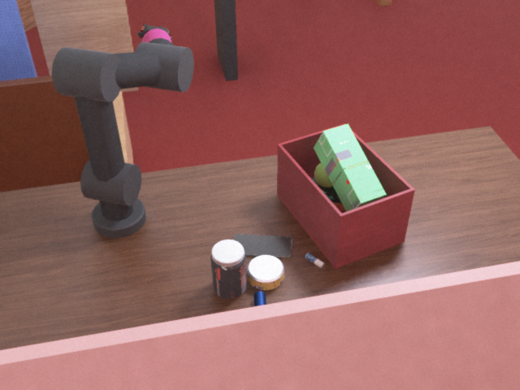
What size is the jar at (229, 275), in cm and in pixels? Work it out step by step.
Actual size ≈ 13.5 cm
Edges: (226, 240), (231, 298)
Size in pixels = √((231 - 226)² + (298 - 240)²) = 58 px
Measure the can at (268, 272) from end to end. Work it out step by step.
Actual size ≈ 8.4 cm
Edges: (247, 272), (283, 272)
Size in pixels = 283 - 247 = 36 px
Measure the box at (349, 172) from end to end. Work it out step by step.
Actual size ≈ 19.8 cm
Edges: (328, 130), (366, 204)
Size in pixels = √((366 - 328)² + (204 - 130)²) = 83 px
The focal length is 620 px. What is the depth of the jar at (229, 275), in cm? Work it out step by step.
Distance = focal length · actual size / size in pixels = 620 · 13.5 / 58 = 144.3 cm
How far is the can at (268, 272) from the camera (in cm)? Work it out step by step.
Distance = focal length · actual size / size in pixels = 620 · 8.4 / 36 = 144.7 cm
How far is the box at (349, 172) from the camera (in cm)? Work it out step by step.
Distance = focal length · actual size / size in pixels = 620 · 19.8 / 83 = 147.9 cm
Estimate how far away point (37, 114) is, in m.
2.523
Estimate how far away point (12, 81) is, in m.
2.437
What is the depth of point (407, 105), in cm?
340.0
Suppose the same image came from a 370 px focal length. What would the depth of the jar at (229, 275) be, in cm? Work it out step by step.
Distance = focal length · actual size / size in pixels = 370 · 13.5 / 58 = 86.1 cm
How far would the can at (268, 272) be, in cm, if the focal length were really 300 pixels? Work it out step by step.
Distance = focal length · actual size / size in pixels = 300 · 8.4 / 36 = 70.0 cm
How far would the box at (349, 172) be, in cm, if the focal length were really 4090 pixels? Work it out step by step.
Distance = focal length · actual size / size in pixels = 4090 · 19.8 / 83 = 975.7 cm
